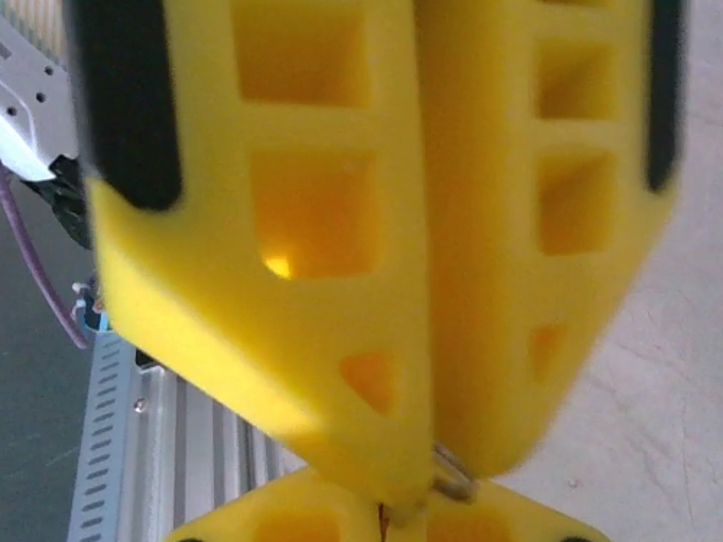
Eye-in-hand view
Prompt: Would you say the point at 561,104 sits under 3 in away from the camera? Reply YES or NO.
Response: YES.

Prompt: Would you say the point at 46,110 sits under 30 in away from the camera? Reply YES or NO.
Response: YES.

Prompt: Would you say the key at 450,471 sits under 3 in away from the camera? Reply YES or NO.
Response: YES.

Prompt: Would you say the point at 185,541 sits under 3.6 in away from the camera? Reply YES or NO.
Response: YES.

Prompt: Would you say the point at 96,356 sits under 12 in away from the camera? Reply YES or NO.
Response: NO.

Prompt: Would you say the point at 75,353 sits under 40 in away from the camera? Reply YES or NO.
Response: YES.

